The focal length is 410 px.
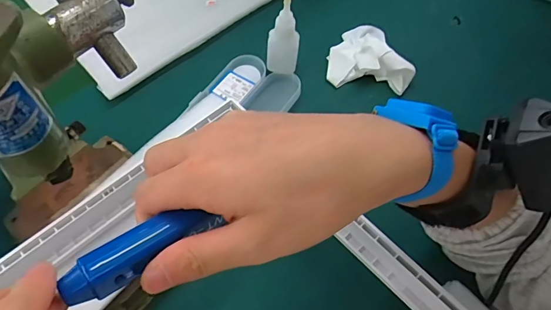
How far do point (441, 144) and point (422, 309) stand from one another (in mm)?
168

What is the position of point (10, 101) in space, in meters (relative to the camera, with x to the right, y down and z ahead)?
(-0.130, -0.026, 0.204)

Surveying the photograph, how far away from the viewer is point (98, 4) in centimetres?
24.7

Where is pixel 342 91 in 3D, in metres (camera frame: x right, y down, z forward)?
(0.078, -0.073, 0.479)

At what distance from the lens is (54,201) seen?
14.35 inches

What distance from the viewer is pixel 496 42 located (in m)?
0.489

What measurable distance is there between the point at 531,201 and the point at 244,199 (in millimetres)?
177

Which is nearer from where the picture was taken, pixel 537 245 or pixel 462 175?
pixel 462 175

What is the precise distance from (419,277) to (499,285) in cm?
7.7

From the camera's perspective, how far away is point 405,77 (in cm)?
46.2

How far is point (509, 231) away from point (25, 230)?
383 millimetres

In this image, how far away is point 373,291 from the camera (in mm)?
337

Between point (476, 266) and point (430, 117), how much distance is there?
0.183 meters

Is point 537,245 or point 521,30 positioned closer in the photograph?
point 537,245

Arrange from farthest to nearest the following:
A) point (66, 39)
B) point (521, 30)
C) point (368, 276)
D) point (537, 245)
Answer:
point (521, 30), point (368, 276), point (537, 245), point (66, 39)

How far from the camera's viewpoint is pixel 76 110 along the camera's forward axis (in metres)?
0.440

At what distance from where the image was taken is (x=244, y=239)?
0.193 metres

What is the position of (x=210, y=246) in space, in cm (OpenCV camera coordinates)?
(-3.1, 4.4, 19.7)

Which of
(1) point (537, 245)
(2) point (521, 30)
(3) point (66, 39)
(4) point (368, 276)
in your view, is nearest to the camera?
(3) point (66, 39)

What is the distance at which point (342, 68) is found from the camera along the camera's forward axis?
1.567 feet

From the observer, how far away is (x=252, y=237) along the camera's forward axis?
192 millimetres

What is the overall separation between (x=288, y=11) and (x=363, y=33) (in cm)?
13.2

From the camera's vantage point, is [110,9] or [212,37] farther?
[212,37]
